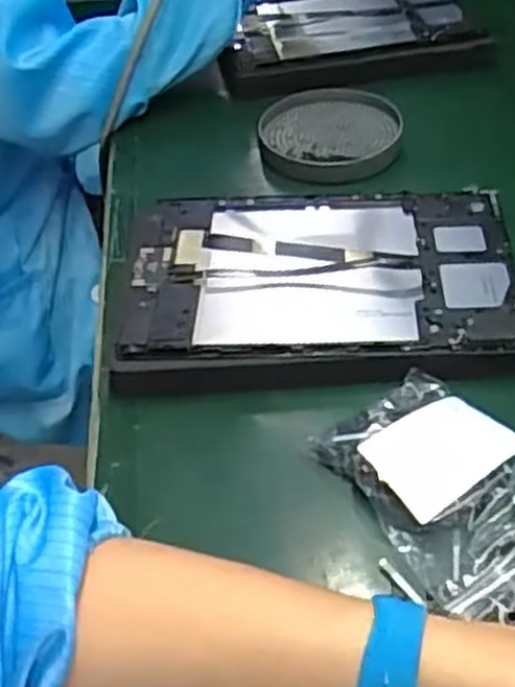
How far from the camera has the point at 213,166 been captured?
72.1 cm

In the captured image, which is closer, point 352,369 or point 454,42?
point 352,369

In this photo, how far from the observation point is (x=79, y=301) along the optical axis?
887 mm

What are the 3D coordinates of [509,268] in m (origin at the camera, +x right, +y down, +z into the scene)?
(0.158, -0.047, 0.503)

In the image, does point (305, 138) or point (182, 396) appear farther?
point (305, 138)

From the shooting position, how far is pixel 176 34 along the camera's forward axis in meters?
0.672

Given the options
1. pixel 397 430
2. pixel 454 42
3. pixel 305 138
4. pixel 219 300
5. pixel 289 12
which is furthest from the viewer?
pixel 289 12

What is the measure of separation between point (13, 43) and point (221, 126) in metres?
0.195

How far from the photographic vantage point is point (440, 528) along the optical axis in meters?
0.401

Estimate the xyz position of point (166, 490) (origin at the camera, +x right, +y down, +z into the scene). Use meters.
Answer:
(-0.048, 0.077, 0.449)

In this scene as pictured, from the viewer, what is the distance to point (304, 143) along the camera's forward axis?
2.130 ft

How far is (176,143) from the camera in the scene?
73.4 cm

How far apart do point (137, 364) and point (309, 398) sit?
10.1 centimetres

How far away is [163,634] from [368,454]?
14.5cm

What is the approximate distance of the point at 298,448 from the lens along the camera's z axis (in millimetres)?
458

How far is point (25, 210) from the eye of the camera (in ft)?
2.689

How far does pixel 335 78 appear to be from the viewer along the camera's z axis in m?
0.720

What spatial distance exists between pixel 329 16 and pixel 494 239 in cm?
36.7

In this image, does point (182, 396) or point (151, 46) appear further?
point (151, 46)

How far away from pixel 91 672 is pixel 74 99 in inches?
19.13

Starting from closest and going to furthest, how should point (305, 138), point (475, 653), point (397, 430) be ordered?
point (475, 653) → point (397, 430) → point (305, 138)

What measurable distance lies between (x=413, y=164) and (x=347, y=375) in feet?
0.757

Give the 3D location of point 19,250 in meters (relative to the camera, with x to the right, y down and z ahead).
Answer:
(-0.238, -0.095, 0.831)
